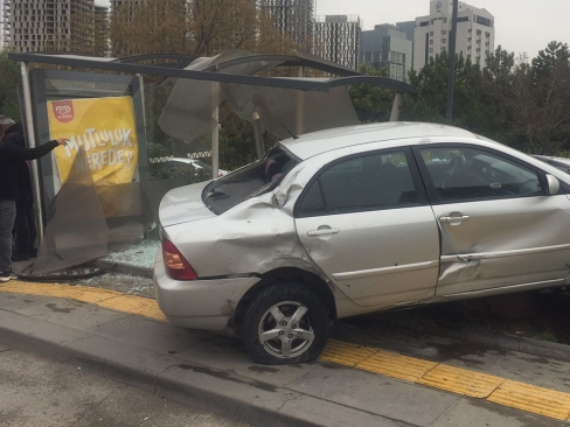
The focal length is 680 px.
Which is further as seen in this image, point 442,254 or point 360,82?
point 360,82

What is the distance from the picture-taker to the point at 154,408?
14.9 feet

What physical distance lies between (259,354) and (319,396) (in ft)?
2.17

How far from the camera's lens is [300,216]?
4.80 metres

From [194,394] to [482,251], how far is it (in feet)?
7.65

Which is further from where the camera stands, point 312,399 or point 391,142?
point 391,142

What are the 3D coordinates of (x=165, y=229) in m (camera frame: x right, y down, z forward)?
(-0.86, 0.11, 4.91)

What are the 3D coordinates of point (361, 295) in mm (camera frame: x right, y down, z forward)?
(555, 597, 4896)

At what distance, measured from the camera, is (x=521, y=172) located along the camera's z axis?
17.2 feet

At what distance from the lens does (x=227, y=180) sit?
5986 mm

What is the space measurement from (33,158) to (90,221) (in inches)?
37.9

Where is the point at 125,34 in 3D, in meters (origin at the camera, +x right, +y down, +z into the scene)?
(-5.34, -6.01, 22.96)

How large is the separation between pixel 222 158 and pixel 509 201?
1053cm

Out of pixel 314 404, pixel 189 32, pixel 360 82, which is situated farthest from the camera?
pixel 189 32

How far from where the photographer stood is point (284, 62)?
7.92 metres

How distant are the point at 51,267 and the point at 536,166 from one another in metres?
5.36

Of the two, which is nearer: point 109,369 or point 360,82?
point 109,369

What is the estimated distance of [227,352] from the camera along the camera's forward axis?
5217mm

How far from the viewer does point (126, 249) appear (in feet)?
27.8

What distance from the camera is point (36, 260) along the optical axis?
785 cm

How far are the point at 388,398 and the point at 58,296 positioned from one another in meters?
3.97

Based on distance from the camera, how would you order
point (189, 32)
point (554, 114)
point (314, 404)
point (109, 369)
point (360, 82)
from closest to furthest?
point (314, 404) → point (109, 369) → point (360, 82) → point (189, 32) → point (554, 114)

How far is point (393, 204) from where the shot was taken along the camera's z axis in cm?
493
